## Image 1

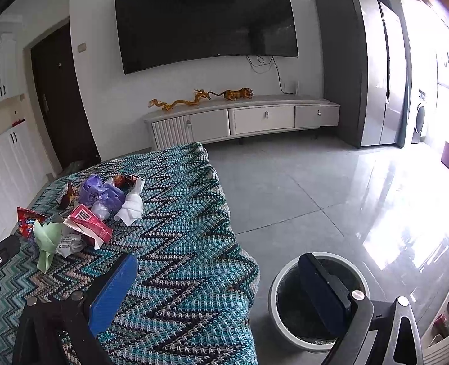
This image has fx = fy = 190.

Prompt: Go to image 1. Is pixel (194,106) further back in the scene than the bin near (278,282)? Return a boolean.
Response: True

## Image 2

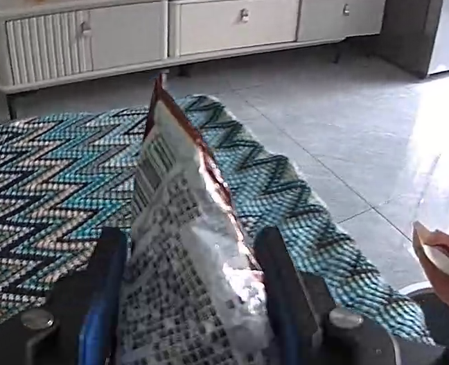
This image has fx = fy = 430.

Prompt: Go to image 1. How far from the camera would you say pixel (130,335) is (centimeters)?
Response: Roughly 12.6cm

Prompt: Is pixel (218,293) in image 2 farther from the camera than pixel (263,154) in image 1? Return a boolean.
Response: False

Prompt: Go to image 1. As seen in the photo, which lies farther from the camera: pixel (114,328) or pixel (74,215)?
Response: Pixel (74,215)

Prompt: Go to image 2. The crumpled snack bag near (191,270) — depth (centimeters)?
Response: Roughly 9.8cm

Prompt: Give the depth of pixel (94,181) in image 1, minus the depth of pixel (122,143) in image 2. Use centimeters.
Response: -22.4cm

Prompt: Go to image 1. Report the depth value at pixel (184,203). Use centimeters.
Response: Roughly 29.2cm

